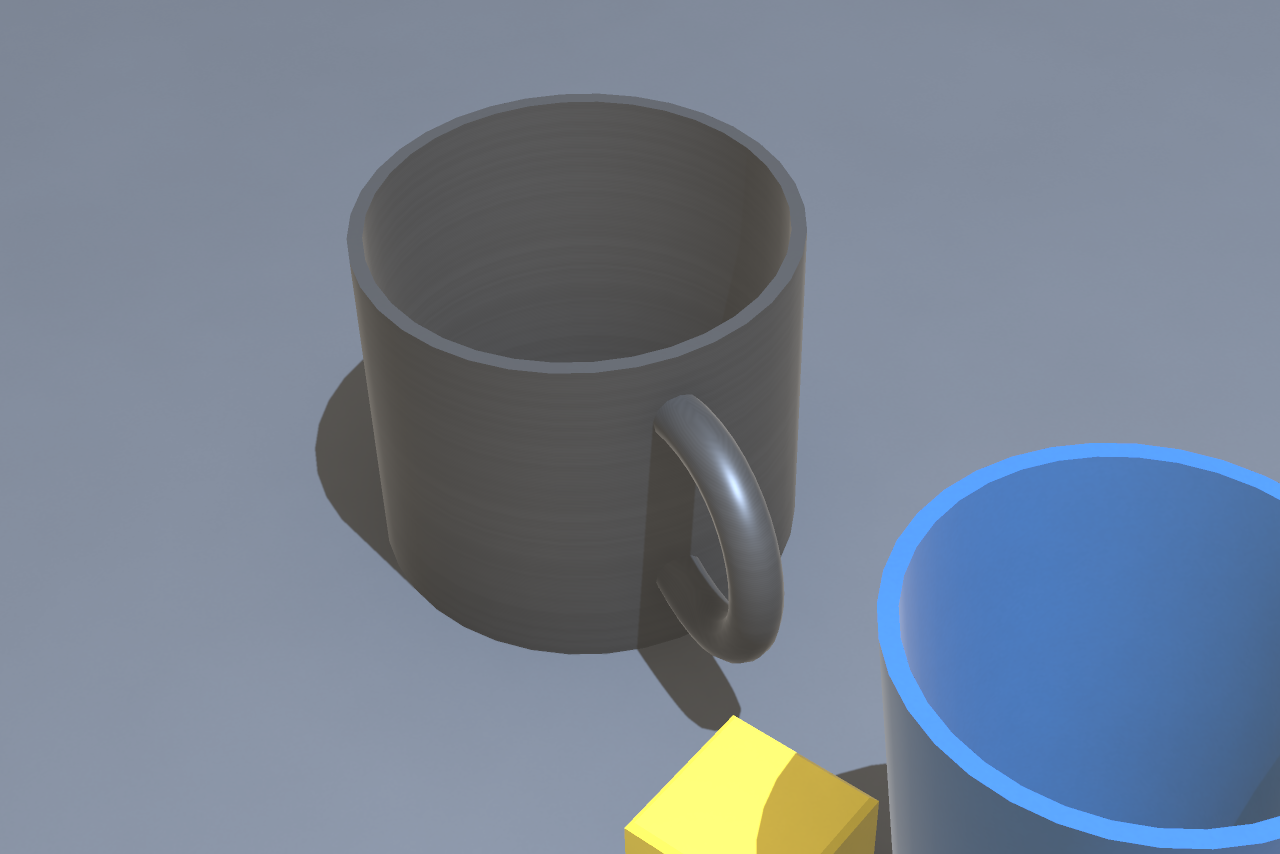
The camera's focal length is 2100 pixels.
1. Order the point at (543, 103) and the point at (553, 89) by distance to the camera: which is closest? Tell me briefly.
The point at (543, 103) is nearer the lens.
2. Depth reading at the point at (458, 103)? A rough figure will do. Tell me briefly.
Its depth is about 57 cm.
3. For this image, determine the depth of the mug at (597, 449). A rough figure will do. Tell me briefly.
Depth: 39 cm.
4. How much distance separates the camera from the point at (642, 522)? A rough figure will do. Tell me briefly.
Close to 40 cm.
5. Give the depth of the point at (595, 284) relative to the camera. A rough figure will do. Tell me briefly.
Depth: 47 cm.
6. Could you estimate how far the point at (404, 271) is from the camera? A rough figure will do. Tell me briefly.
Approximately 44 cm.
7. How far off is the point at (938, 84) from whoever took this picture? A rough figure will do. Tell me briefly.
Estimated at 57 cm.
